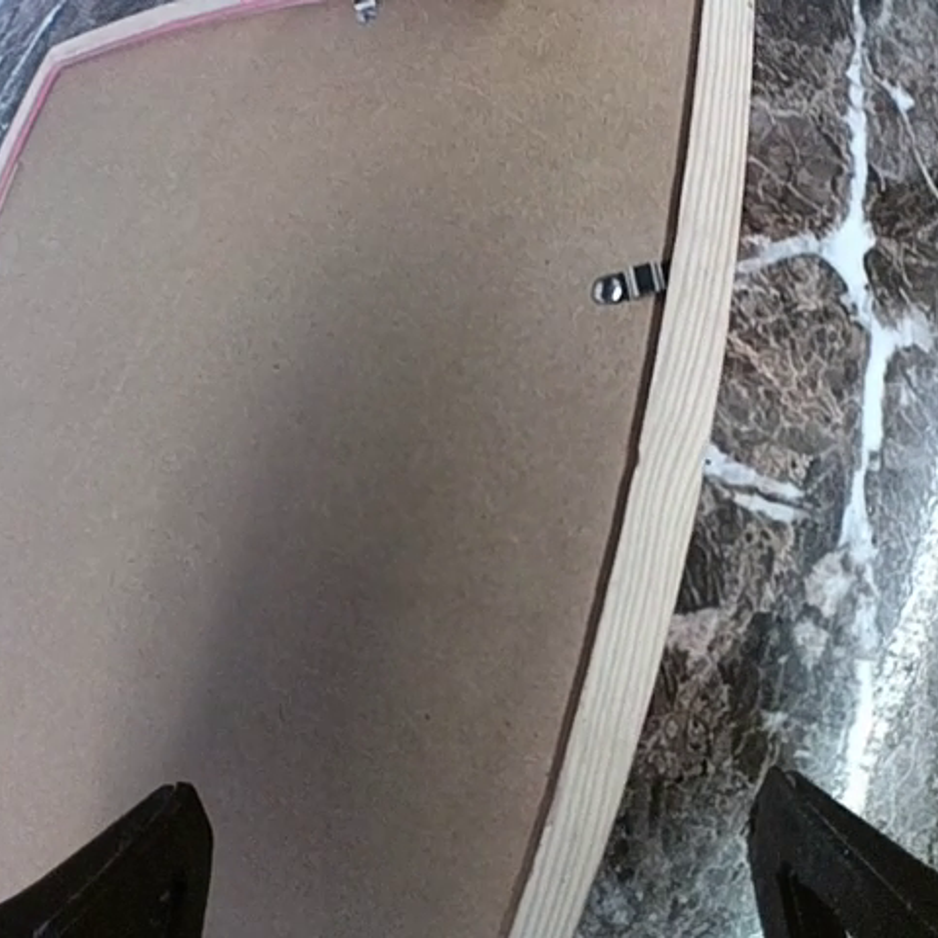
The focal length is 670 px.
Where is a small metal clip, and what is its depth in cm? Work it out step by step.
Position in the image: (641, 282)
Edges: (593, 292), (668, 275)
Span in pixels = √((668 − 593)² + (292 − 275)²) = 77 px
True span ≈ 1.8 cm
Depth = focal length × true span / span in pixels = 670 × 1.8 / 77 = 15.7 cm
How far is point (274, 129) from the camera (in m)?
0.20
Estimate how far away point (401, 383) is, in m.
0.17
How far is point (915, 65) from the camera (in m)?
0.14
